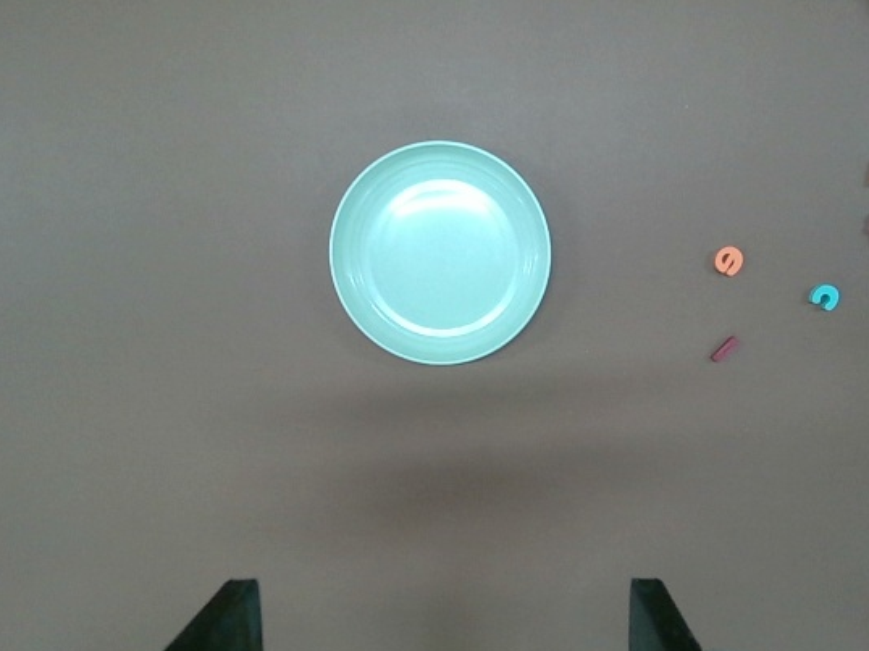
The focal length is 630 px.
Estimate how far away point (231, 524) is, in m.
0.628
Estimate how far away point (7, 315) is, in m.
0.588
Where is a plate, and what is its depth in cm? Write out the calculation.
Location: (440, 235)
Edge pixels: (361, 174), (519, 332)
Size in pixels = √((519 - 361)² + (332 - 174)²) = 223 px
Actual size ≈ 19.8 cm
Distance from the camera = focal length × actual size / size in pixels = 630 × 19.8 / 223 = 55.9 cm
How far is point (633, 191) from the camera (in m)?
0.571
